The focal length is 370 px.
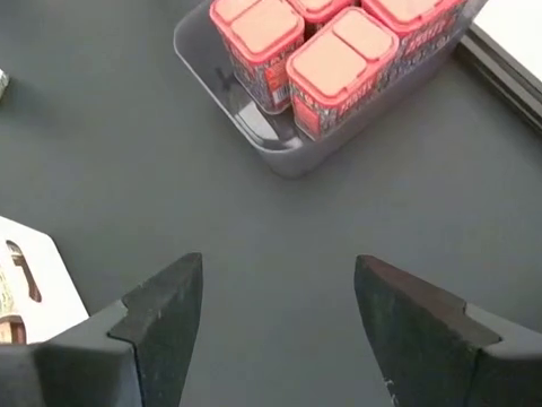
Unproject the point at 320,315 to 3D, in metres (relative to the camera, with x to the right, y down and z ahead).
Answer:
(0.037, 0.087, 0.285)

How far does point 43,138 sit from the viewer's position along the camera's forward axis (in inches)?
14.26

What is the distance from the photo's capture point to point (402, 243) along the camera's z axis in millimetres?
289

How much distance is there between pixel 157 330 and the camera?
2.56 inches

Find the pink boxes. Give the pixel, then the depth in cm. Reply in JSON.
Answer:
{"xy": [320, 51], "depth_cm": 24.0}

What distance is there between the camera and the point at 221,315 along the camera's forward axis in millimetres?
295

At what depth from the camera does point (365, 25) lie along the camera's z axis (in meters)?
0.240

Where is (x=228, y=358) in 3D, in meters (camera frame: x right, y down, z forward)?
(-0.034, 0.123, 0.286)

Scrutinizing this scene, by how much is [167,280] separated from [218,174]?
0.248 m

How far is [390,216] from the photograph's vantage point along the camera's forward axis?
296 mm

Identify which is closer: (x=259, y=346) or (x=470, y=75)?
(x=259, y=346)

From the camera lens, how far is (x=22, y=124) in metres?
0.371

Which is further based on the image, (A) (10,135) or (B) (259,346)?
(A) (10,135)

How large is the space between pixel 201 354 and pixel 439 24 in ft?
0.970

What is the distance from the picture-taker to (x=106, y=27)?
385 millimetres

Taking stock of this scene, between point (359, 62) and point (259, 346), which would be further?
point (259, 346)

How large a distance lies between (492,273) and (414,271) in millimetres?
54

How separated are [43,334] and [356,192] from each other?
256 millimetres
